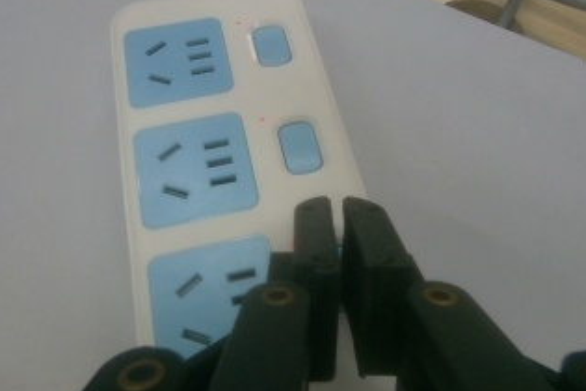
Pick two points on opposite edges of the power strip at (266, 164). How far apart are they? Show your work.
Actual size: about 6.9 cm
Endpoints: (124, 178), (350, 157)
Apparent size = sqrt((350 - 124)^2 + (178 - 157)^2) = 227 px
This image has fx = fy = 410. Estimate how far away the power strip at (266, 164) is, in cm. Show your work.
Distance = focal length * actual size / apparent size = 410 * 6.9 / 227 = 12.5 cm
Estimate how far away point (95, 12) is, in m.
0.184
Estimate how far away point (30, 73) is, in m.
0.171
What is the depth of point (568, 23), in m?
0.219
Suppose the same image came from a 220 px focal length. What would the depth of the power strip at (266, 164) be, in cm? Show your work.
Distance = focal length * actual size / apparent size = 220 * 6.9 / 227 = 6.7 cm
